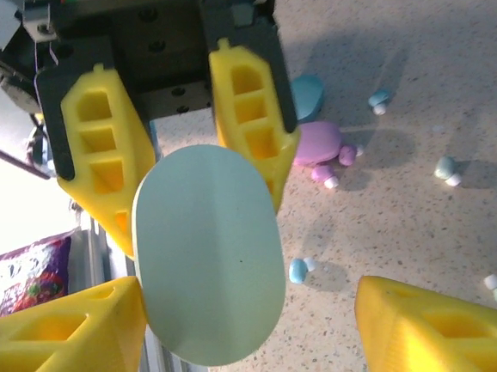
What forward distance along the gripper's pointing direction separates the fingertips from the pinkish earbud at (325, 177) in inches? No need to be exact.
Roughly 9 in
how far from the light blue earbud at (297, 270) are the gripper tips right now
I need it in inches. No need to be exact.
Roughly 8 in
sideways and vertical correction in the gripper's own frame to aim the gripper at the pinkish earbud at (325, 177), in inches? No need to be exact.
Right: 3 in and down: 3 in
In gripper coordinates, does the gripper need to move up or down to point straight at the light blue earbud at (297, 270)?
Down
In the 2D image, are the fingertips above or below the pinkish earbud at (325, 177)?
Below
